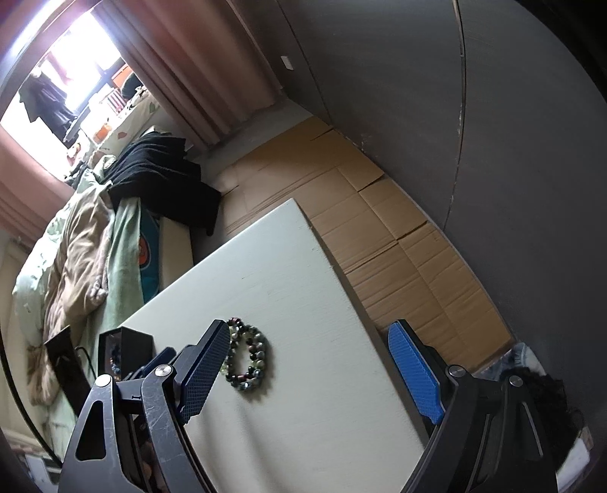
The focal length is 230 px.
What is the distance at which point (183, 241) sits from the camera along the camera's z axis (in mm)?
849

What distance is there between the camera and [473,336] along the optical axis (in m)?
0.491

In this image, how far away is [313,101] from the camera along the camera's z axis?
3.286ft

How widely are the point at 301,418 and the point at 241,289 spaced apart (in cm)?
15.8

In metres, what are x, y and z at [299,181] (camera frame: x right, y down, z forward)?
(-0.034, -0.340, 0.959)

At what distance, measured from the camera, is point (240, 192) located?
1.086m

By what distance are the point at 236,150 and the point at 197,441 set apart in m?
1.456

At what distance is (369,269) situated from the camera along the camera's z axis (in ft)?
2.259

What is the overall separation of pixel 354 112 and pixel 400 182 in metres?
0.303

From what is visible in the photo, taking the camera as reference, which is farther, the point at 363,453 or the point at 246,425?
the point at 246,425

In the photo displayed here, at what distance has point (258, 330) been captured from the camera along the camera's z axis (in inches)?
9.27

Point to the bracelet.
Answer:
(248,357)

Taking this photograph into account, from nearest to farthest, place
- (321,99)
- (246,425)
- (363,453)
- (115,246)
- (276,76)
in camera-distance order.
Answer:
1. (363,453)
2. (246,425)
3. (115,246)
4. (321,99)
5. (276,76)

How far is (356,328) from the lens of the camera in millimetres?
198

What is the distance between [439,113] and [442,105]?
24mm

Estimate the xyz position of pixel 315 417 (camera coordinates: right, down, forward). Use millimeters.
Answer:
(8, 141, 177)

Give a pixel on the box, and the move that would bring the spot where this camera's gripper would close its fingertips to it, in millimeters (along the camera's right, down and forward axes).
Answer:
(125, 349), offset (-258, 88, 109)

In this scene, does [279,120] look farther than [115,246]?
Yes

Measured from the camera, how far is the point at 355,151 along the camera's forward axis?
0.915 metres
